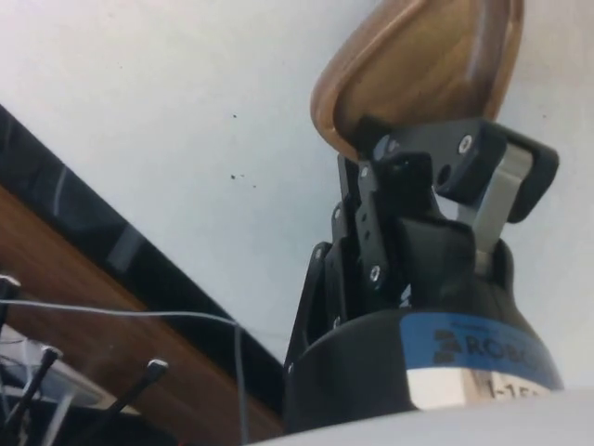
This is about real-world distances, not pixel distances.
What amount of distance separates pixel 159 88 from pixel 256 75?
7.3cm

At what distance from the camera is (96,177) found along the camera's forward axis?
46.5 centimetres

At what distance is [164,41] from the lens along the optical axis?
0.330 m

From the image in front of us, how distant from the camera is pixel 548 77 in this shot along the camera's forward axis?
0.274 m

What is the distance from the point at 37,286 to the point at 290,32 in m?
0.633

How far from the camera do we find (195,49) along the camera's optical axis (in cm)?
32.7

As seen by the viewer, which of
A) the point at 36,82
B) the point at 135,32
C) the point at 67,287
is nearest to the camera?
the point at 135,32

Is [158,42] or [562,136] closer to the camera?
[562,136]

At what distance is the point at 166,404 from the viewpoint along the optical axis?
3.519 feet

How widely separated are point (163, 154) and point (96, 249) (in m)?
0.316

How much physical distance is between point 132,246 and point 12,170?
14.6 cm

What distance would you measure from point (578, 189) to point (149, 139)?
0.281 m

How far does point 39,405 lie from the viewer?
53.14 inches

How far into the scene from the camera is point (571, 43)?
25.7 cm

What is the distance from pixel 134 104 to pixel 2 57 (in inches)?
3.74

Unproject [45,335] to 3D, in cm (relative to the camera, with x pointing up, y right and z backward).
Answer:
(-17.6, -43.3, -97.0)

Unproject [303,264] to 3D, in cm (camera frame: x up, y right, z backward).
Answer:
(-2.7, 0.4, -47.6)

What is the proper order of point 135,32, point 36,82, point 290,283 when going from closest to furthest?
point 135,32, point 36,82, point 290,283

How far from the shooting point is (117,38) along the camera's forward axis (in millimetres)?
339

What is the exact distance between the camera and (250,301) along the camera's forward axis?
56.2 centimetres

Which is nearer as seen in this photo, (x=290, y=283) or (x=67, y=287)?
(x=290, y=283)

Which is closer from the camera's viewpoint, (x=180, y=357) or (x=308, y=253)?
(x=308, y=253)

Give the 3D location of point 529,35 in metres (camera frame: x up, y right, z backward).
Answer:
(0.090, 0.105, -0.260)
